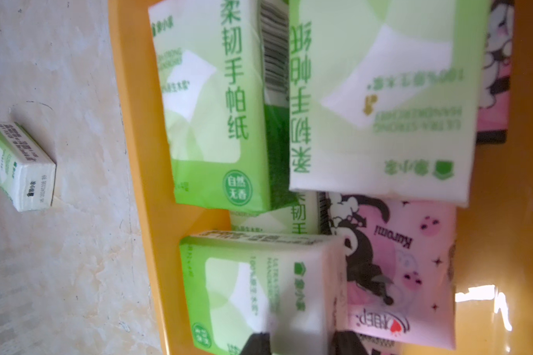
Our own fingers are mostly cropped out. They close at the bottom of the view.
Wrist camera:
quick check: the green packet at <246, 290> left or right of the tool tip left
How far into the scene is the green packet at <246, 290>, counting from the camera? 103 mm
